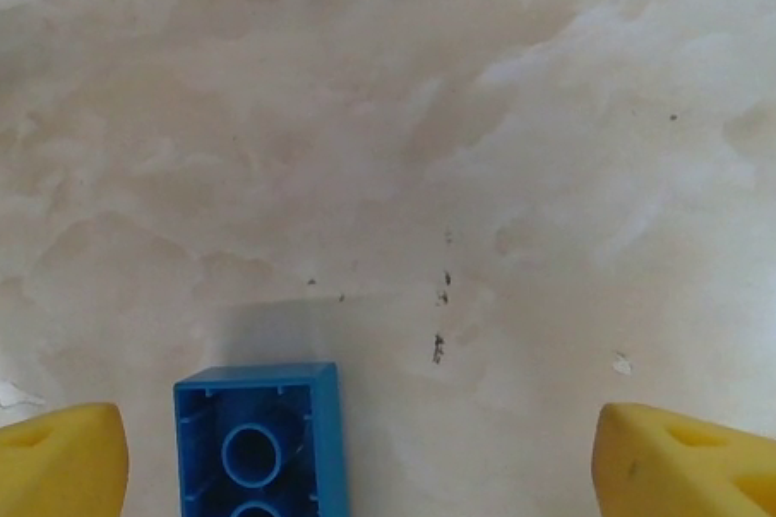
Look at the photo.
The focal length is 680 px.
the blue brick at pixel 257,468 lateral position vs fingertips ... Left by 2 centimetres
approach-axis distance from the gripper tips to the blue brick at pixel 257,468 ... 3 centimetres
